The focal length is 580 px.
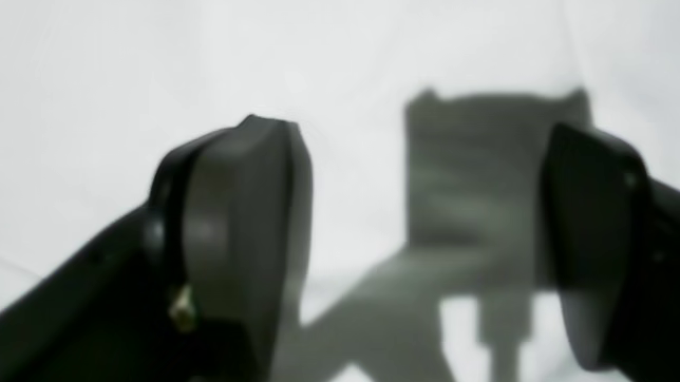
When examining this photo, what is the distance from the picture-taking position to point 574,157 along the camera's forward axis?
94 mm

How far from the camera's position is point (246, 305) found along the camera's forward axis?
3.44 inches

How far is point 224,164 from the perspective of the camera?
84 mm

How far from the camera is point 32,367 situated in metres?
0.06

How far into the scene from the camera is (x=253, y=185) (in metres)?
0.09

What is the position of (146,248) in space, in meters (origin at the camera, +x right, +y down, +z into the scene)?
(-0.025, 0.008, 0.081)

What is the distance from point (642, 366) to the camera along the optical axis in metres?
0.08

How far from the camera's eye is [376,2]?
0.12 meters

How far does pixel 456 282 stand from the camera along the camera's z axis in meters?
0.12

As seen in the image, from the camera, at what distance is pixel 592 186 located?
0.285ft
